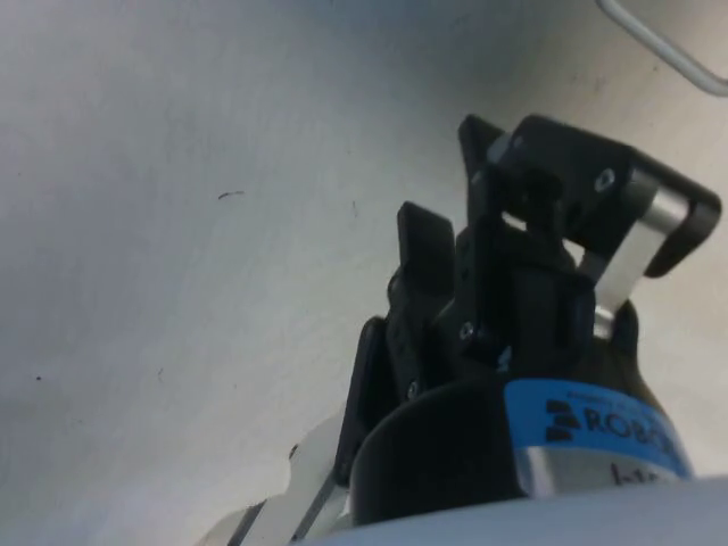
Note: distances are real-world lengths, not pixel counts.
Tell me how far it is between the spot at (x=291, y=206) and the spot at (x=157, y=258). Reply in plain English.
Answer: Measured in 3D, the distance from the spot at (x=291, y=206) to the spot at (x=157, y=258) is 0.090 metres.
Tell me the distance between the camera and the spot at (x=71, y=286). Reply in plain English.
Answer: As far as I can tell, the spot at (x=71, y=286) is 0.433 metres from the camera.
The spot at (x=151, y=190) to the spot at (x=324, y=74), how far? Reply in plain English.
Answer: The real-world distance between the spot at (x=151, y=190) and the spot at (x=324, y=74) is approximately 0.126 metres.
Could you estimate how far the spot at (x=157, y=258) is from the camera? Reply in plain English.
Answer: The spot at (x=157, y=258) is at a depth of 0.435 metres.
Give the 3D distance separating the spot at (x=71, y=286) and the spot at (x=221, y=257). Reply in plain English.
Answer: The spot at (x=71, y=286) and the spot at (x=221, y=257) are 0.093 metres apart.
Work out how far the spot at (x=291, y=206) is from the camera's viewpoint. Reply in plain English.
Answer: Relative to the camera, the spot at (x=291, y=206) sits at a depth of 0.437 metres.
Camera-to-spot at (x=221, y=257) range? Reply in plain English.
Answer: The camera depth at the spot at (x=221, y=257) is 0.440 metres.
